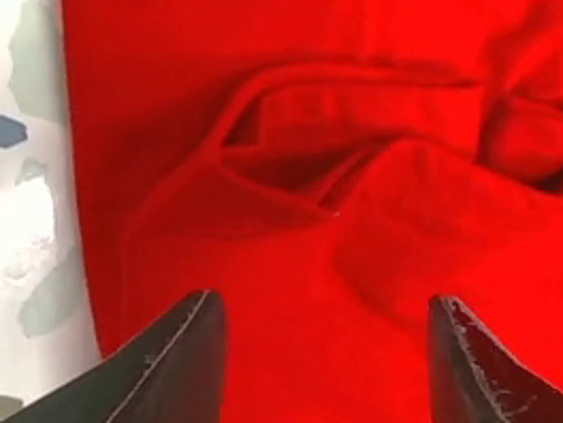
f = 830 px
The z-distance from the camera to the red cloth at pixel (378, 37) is 0.209 meters.
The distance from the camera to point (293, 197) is 0.198 meters.
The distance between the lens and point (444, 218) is 0.230 meters.
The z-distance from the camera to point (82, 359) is 0.202 meters.
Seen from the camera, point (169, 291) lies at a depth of 0.201 meters.
